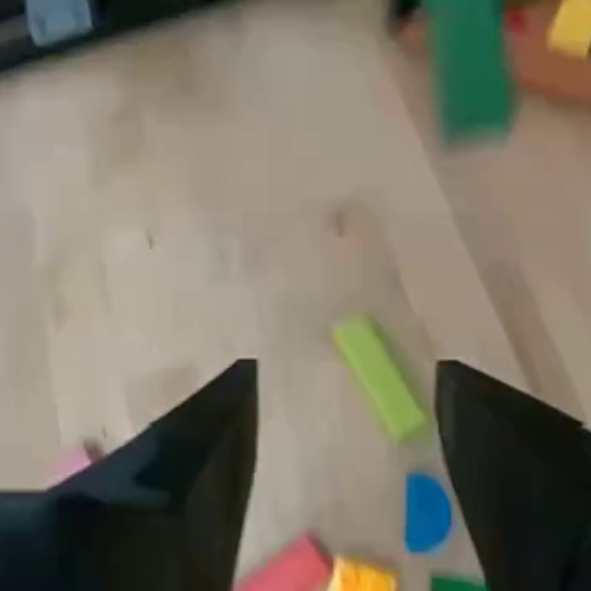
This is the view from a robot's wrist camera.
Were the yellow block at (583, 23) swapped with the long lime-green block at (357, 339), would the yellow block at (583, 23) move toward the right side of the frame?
No
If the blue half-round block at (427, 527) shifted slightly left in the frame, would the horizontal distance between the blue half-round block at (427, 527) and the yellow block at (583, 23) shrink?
No
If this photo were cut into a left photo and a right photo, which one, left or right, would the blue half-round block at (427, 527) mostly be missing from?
Left
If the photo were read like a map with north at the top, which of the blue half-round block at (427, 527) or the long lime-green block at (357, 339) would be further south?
The blue half-round block
